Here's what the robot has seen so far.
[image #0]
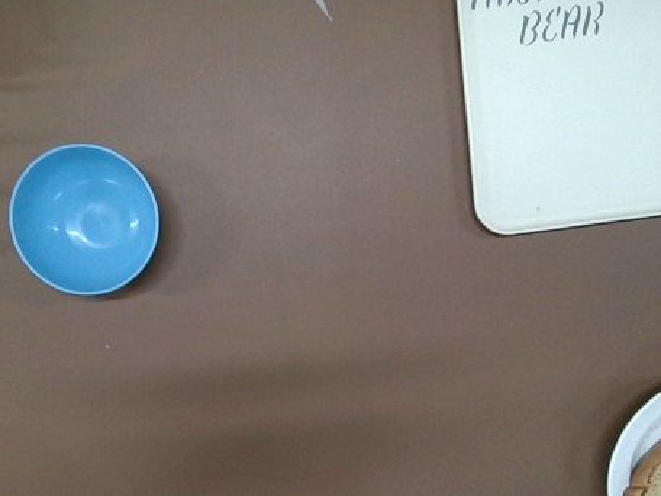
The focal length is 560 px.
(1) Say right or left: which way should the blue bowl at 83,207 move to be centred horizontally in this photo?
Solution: right
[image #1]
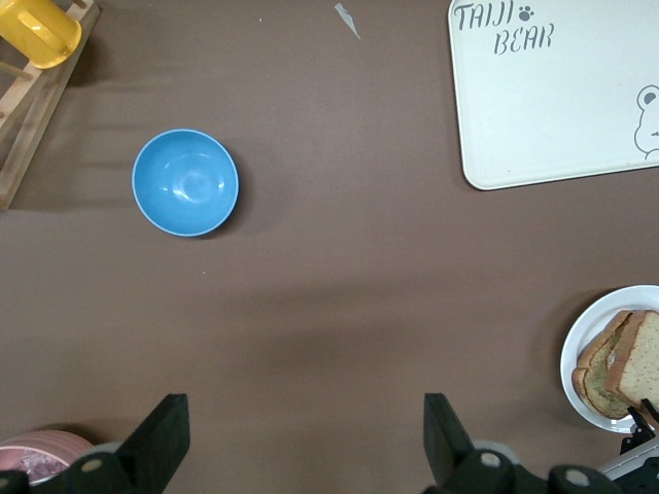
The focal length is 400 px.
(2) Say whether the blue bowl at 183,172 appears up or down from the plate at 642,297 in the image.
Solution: up
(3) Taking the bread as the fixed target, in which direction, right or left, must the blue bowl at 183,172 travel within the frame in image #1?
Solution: right
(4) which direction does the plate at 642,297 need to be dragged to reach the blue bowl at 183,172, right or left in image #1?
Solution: left
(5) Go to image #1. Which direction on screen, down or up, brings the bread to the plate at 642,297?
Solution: up
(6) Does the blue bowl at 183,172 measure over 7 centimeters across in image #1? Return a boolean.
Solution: true
